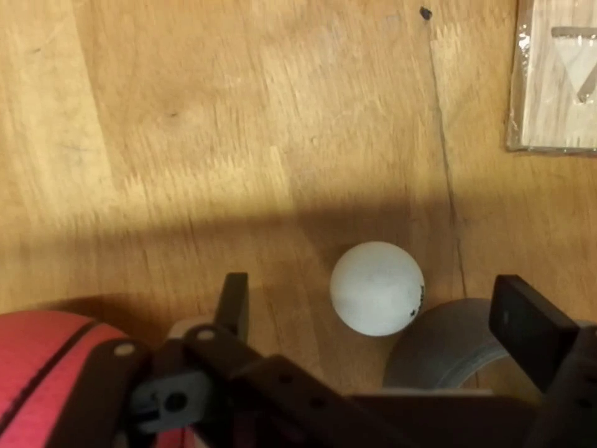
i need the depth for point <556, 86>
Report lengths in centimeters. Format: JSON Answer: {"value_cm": 20.2}
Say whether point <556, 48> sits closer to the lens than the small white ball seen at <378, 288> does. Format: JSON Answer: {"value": false}
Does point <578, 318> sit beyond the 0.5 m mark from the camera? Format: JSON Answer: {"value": false}
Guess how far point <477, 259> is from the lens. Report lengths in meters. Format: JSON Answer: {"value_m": 0.221}
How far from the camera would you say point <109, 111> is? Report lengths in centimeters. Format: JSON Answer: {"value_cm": 19.9}
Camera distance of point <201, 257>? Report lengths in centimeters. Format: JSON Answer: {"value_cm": 20.9}
